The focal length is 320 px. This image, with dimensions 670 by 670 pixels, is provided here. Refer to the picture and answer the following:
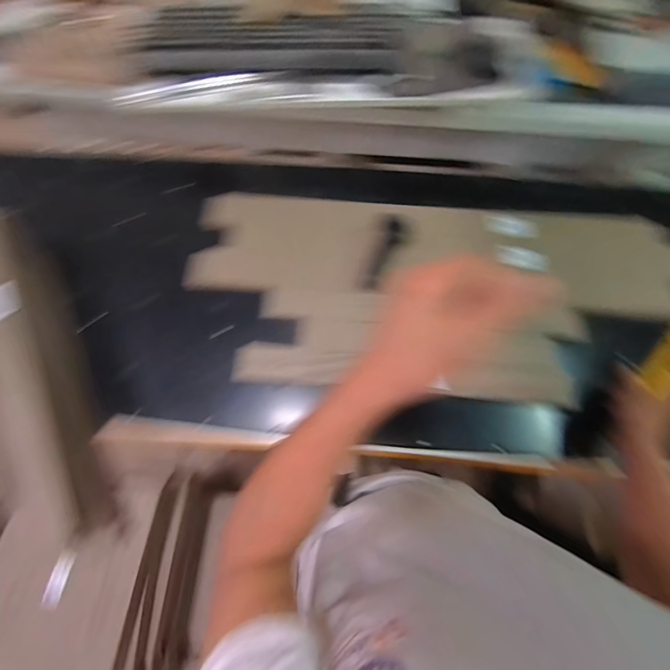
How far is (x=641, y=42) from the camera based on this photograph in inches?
26.33

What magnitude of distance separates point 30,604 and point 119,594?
0.646 ft

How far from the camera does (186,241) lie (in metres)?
0.73

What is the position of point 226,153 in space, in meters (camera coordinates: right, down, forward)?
(-0.344, -0.578, 1.023)

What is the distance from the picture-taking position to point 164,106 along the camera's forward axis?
48.4 centimetres

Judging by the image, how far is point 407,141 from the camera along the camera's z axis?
100.8 centimetres

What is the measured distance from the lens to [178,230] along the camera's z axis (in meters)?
0.73

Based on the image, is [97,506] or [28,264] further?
[28,264]

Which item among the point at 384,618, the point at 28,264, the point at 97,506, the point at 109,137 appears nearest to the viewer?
the point at 384,618

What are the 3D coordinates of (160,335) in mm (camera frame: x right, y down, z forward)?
(-307, 0, 564)

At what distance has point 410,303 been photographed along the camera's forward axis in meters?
0.59

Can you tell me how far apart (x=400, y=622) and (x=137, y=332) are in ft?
1.83

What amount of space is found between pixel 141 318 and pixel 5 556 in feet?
2.36

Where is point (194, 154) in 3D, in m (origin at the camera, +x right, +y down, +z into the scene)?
(-0.443, -0.570, 1.017)

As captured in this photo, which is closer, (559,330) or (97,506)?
(97,506)

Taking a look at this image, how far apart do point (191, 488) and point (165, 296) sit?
0.68 metres

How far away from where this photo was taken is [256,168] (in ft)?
2.43

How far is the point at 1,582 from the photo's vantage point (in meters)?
0.76

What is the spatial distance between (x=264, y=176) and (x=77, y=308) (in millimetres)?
476

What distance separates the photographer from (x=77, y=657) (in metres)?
0.75

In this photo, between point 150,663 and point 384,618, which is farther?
point 150,663

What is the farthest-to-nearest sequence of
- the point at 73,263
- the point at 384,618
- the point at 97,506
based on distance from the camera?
the point at 73,263 > the point at 97,506 > the point at 384,618

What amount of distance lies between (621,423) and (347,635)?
0.52m
